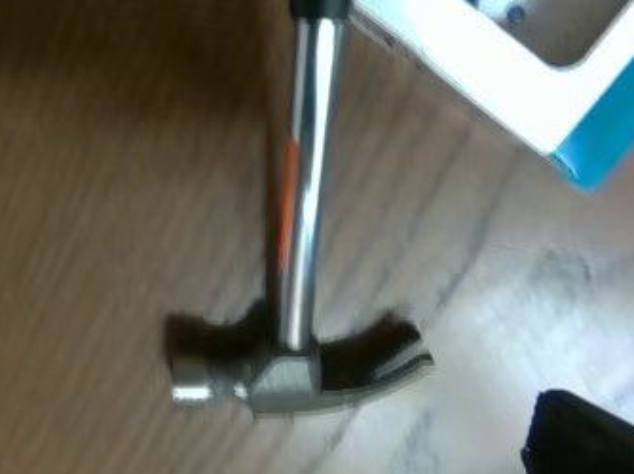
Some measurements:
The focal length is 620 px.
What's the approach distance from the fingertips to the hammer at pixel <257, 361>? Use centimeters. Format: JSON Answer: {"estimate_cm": 6.1}
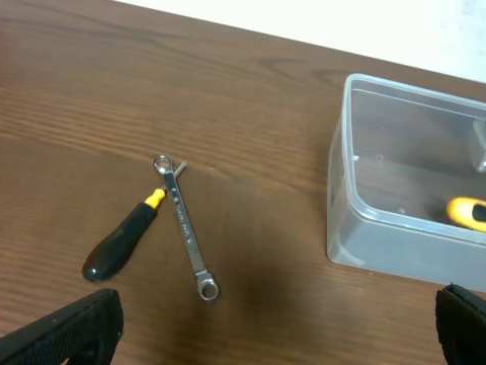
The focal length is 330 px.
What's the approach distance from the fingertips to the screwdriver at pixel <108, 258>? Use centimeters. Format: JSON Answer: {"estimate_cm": 14.0}
